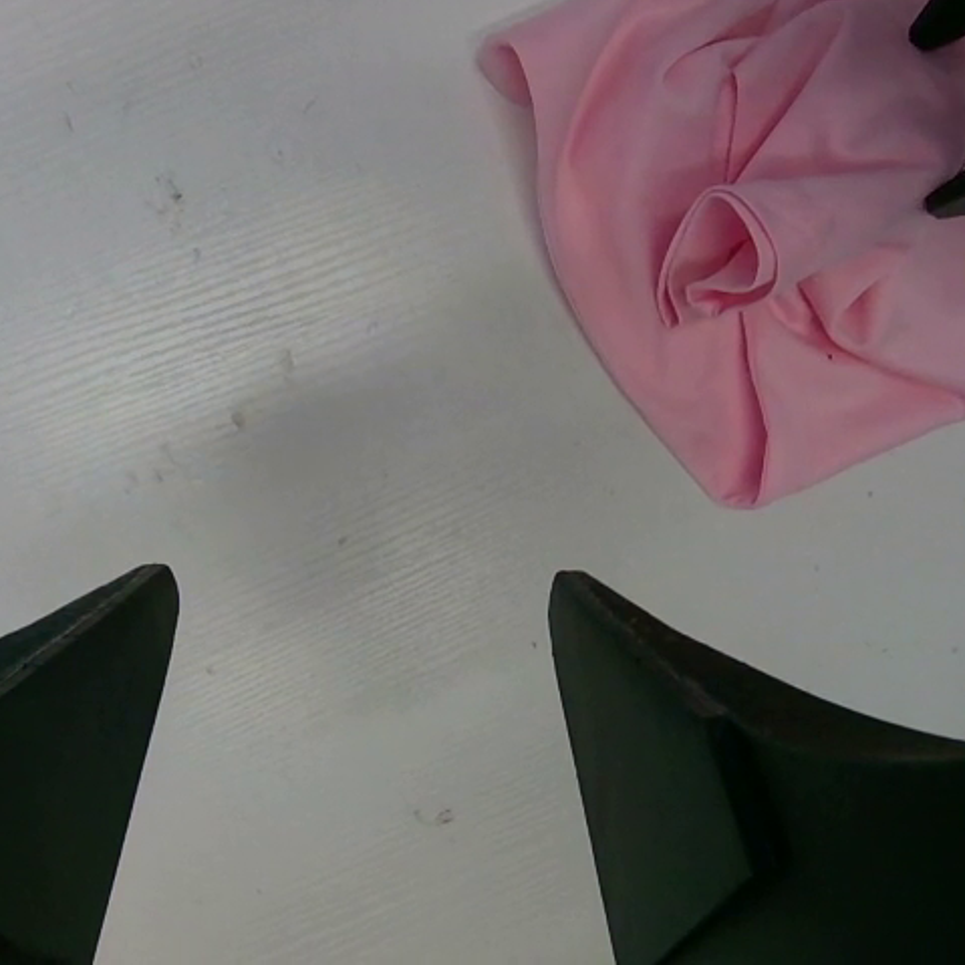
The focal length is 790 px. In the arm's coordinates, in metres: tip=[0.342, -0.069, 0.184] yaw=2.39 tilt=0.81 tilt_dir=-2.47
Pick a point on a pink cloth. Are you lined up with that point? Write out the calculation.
Pink cloth: at (746, 150)
Spot straight below the gripper: (318, 500)
Error right in the image: about 0.154 m
Error up in the image: about 0.131 m
Image right, in the arm's axes = (cos(yaw), sin(yaw)) = (cos(2.39), sin(2.39)) = (-0.731, 0.683)
Image up, in the arm's axes = (-sin(yaw), cos(yaw)) = (-0.683, -0.731)
Move = error right * image right + error up * image up = 0.154 * (-0.731, 0.683) + 0.131 * (-0.683, -0.731) = (-0.202, 0.009) m
New position = tip + move = (0.342, -0.069) + (-0.202, 0.009) = (0.140, -0.060) m
Distance to move = sqrt((-0.202)^2 + 0.009^2) = 0.202 m
Lined up (within 0.02 m)? 0.202 >= 0.02, so no
